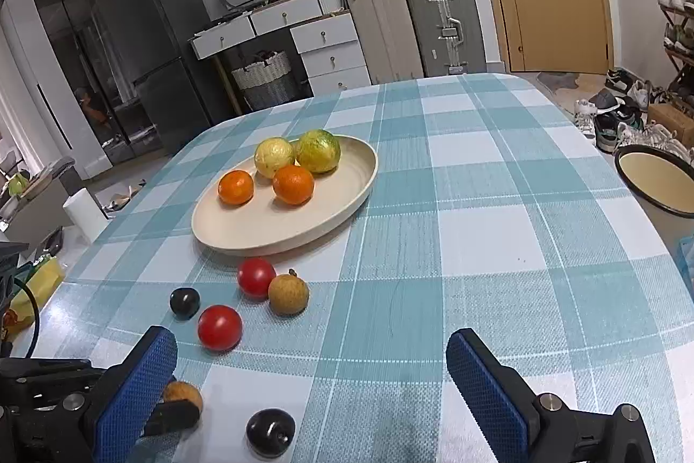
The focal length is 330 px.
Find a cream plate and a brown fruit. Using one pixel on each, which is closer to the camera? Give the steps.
Cream plate: pixel (262, 226), depth ≈ 32.4 cm
Brown fruit: pixel (289, 292), depth ≈ 21.8 cm
Compare the depths: 21.8 < 32.4
Closer to the camera: brown fruit
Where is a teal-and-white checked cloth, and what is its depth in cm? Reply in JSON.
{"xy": [494, 221], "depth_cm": 23.5}
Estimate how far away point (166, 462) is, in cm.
16.2
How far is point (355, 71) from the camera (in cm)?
179.7
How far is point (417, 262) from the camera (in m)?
0.23
